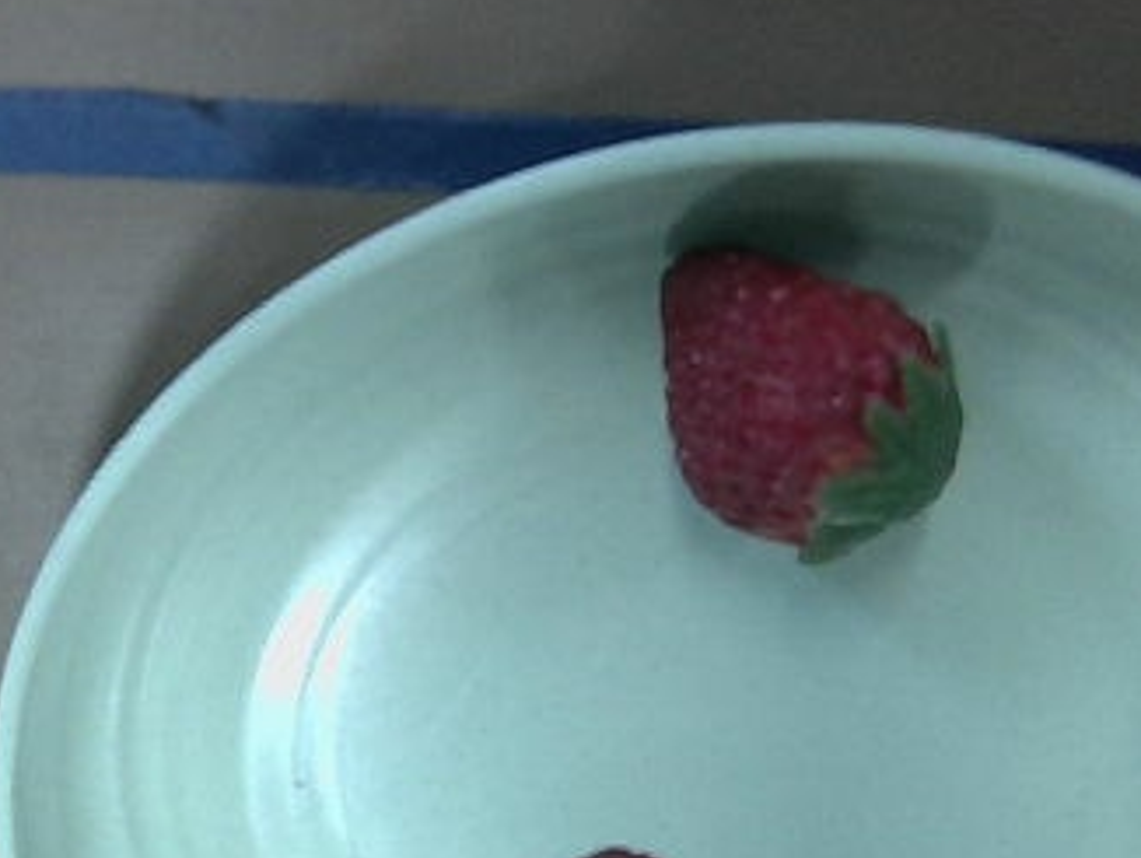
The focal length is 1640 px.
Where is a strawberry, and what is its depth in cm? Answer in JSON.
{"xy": [810, 393], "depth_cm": 17.6}
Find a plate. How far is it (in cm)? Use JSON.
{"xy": [1090, 796], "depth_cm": 23.1}
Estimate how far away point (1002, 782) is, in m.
0.231
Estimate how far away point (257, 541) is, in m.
0.205
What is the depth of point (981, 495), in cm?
20.7
